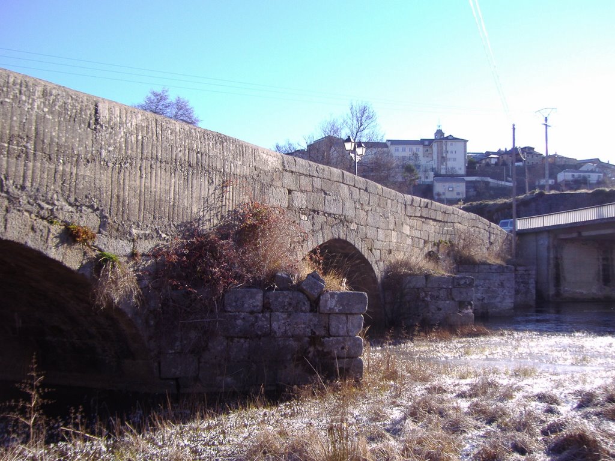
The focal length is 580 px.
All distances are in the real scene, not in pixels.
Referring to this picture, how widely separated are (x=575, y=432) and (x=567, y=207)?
120 feet

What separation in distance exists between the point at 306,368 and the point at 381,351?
282cm

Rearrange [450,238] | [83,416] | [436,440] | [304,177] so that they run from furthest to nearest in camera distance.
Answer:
[450,238], [304,177], [83,416], [436,440]

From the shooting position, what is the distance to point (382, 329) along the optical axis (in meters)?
11.5

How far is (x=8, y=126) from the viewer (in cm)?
474

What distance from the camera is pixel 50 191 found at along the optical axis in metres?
4.99

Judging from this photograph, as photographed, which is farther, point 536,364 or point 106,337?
point 536,364

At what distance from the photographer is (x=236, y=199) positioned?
23.2 feet

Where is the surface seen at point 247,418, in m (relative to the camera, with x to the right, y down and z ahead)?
(-0.52, 1.64, 5.06)

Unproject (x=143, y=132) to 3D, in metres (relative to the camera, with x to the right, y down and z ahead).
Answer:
(-1.68, -1.00, 5.95)

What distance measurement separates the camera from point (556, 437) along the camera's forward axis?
408cm

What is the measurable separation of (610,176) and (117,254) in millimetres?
64437

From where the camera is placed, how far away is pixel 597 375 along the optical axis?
21.6ft

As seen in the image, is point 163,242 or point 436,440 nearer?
point 436,440

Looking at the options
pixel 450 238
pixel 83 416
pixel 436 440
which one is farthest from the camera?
pixel 450 238

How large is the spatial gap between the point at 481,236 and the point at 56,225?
15.0 meters

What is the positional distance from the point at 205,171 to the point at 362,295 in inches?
90.5

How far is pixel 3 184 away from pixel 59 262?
30.6 inches

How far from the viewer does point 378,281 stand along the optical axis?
37.2ft

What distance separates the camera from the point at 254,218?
6.97 metres

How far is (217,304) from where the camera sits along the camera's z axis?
5945 mm

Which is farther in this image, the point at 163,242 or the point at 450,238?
the point at 450,238

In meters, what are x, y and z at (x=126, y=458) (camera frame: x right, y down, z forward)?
(-1.32, 1.66, 4.21)
